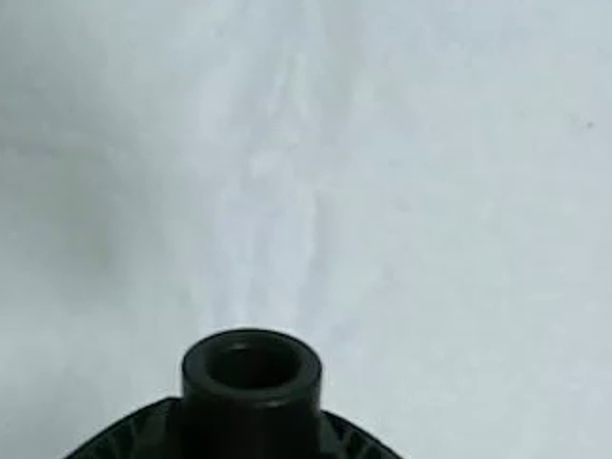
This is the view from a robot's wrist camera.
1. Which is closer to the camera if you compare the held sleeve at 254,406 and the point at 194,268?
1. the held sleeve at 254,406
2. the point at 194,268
1.
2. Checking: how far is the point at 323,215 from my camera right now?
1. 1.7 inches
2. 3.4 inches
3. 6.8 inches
3.
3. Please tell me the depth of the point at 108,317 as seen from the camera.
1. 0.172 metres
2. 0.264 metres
1.
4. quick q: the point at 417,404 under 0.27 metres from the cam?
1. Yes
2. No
1.
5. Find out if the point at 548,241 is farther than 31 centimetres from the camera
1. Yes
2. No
2.
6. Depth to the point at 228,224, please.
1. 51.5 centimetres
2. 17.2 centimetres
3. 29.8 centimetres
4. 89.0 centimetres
2.
